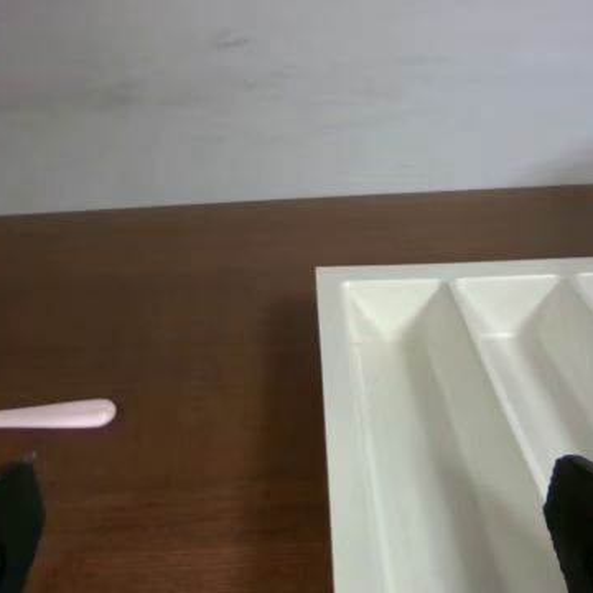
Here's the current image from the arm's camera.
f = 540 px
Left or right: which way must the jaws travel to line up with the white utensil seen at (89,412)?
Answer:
left
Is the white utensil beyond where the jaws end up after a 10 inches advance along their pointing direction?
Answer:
no
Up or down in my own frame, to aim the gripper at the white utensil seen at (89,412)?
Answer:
down
